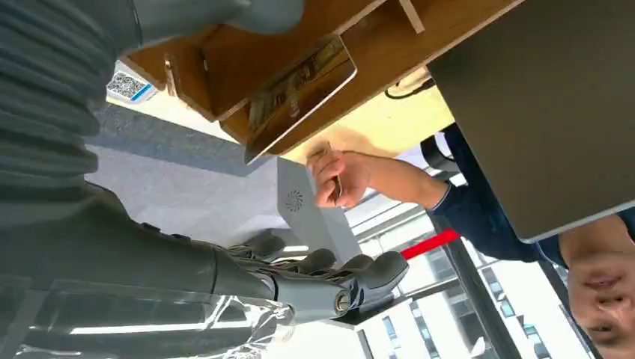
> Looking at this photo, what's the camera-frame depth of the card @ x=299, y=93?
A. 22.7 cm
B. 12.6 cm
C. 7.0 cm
B
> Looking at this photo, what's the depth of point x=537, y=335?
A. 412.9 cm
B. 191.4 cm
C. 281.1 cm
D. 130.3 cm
C
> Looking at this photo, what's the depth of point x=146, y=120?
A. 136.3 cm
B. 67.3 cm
A
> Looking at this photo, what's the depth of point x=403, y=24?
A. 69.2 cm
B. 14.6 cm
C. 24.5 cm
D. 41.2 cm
B
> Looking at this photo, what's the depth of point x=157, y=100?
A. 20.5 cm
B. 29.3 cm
B
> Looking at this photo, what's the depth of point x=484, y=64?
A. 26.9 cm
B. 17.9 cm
A
